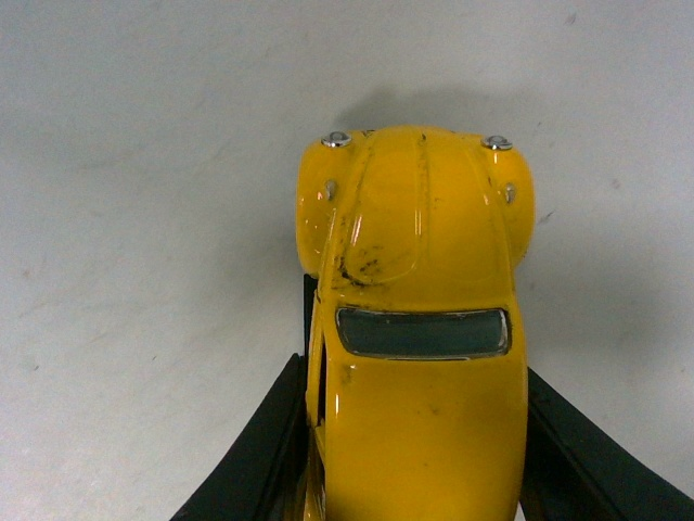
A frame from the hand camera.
Where along the depth axis is the spot at pixel (211, 185), counting from the camera? Answer: 10.1 cm
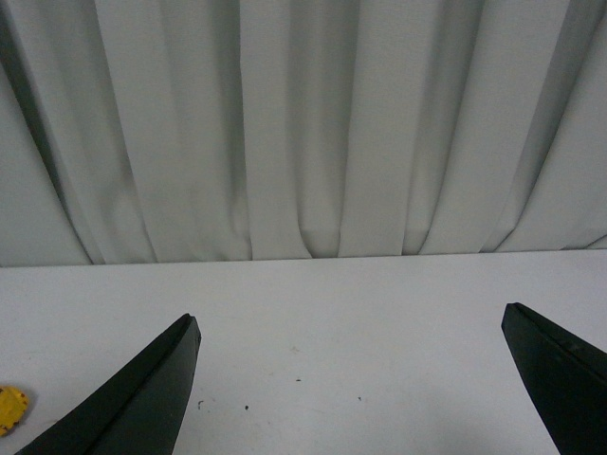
Where along the depth axis is the spot at pixel (224, 75), counting from the camera? Answer: 41.8 cm
